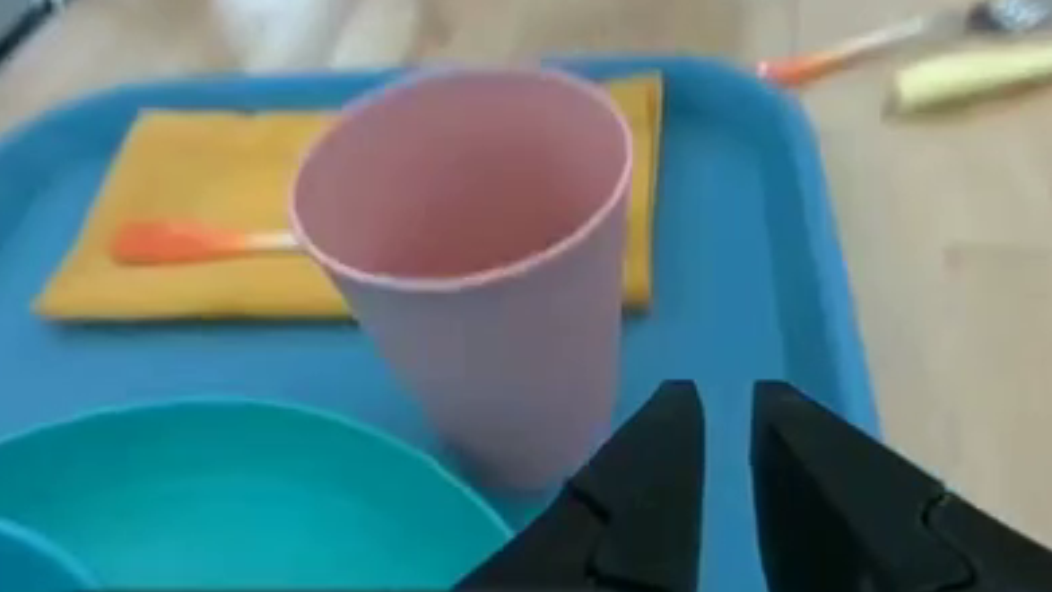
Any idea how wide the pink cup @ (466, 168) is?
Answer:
70 mm
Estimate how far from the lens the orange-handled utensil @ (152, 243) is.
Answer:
341 mm
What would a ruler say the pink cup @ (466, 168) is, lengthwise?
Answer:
100 mm
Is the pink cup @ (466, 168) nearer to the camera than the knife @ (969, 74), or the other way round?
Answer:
The pink cup
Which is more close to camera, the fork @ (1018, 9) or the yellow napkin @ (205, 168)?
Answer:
The yellow napkin
